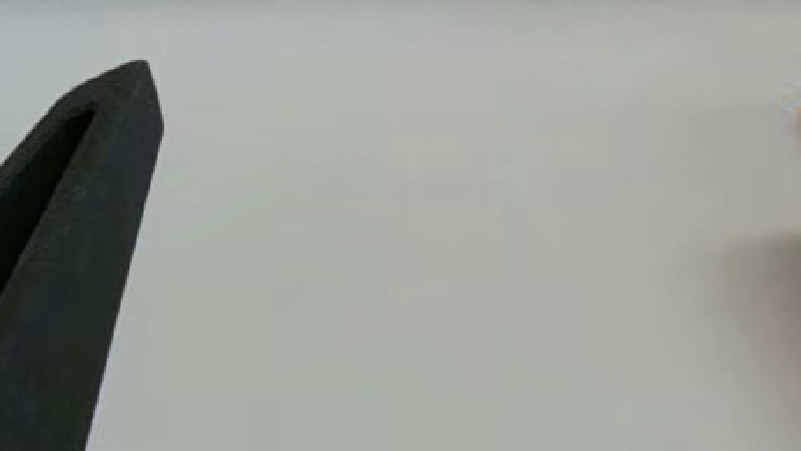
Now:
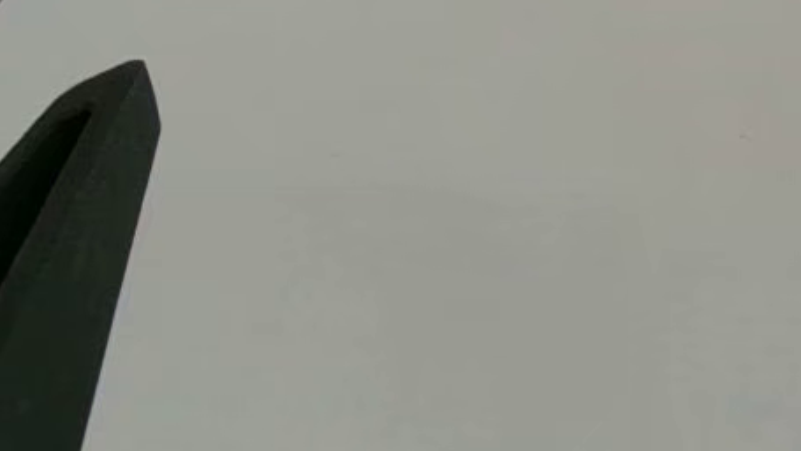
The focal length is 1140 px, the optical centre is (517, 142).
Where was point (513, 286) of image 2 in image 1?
out of view
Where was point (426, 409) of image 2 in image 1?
out of view
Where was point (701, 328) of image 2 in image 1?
out of view
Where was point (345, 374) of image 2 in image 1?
out of view
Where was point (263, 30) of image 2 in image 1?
hidden
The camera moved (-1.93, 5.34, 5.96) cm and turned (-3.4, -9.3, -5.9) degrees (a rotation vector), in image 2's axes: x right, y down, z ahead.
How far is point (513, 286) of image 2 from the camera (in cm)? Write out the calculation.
Match in image 1: out of view, so can't triangulate
Estimated depth ≈ 38.1 cm
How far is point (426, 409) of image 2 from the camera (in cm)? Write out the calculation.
Match in image 1: out of view, so can't triangulate
Estimated depth ≈ 34.1 cm
